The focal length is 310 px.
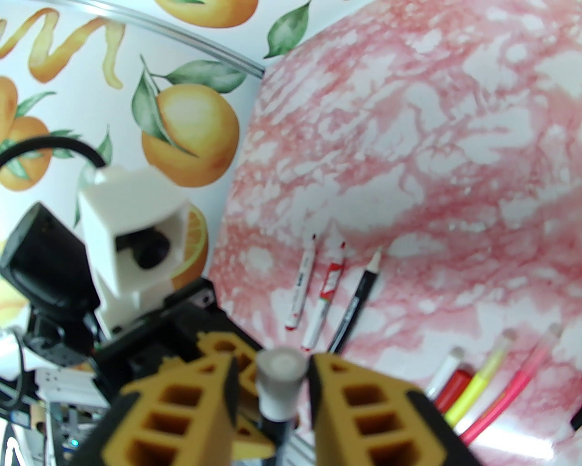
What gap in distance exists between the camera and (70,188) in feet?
1.92

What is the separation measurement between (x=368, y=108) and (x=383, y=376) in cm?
37.7

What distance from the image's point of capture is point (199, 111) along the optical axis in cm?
74.4

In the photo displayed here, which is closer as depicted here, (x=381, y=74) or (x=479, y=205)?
(x=479, y=205)

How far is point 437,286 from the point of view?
0.783 feet

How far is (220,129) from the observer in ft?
2.55

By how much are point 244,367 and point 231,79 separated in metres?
0.80

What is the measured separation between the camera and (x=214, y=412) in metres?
0.06

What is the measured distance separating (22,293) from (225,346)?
5.97 inches

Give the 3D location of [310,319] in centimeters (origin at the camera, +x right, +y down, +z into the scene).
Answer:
(4.6, 12.5, 36.7)

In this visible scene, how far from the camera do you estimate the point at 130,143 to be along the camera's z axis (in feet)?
2.15

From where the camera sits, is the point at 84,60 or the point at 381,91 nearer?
the point at 381,91

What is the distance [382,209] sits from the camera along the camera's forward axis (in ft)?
1.05

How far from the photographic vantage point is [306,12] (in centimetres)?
53.7

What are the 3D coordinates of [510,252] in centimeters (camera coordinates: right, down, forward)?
(19.2, 2.7, 18.5)

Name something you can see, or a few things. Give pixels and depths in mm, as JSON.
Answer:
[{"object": "thin black pen", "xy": [358, 300], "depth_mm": 300}]

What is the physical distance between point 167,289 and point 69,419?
36.92 inches

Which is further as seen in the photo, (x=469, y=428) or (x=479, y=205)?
(x=479, y=205)
